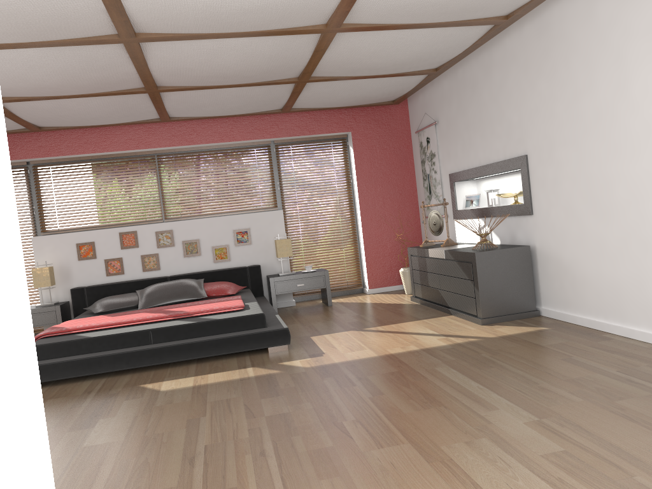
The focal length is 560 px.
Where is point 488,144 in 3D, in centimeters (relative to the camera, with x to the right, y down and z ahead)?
(155, -95, 540)

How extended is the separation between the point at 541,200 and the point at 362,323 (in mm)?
1950

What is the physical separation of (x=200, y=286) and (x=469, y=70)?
359 centimetres

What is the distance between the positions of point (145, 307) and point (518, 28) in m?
4.39

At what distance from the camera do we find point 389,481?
215 centimetres

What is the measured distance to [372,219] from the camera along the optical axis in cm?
730

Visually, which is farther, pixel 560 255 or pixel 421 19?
pixel 560 255

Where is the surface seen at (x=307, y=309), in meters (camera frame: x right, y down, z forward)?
(-0.22, 0.76, 6.64)

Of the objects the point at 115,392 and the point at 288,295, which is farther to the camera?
the point at 288,295

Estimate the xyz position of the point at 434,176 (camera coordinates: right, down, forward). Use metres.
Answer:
(1.29, -0.81, 6.74)

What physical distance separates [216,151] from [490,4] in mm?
4156

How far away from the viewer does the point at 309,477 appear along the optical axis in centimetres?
226

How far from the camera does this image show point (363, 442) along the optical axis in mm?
2538

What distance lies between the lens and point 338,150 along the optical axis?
739 centimetres

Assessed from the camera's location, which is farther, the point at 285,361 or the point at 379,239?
the point at 379,239

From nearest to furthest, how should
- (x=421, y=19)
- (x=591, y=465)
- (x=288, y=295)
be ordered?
(x=591, y=465), (x=421, y=19), (x=288, y=295)

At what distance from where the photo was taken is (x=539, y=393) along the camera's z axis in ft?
9.58

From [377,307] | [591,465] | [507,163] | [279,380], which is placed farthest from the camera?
[377,307]

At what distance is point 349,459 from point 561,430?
926mm

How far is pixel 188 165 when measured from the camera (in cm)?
708

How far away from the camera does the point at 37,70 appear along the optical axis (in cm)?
410

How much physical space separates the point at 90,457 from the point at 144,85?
3294 millimetres

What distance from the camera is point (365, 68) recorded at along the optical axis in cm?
509
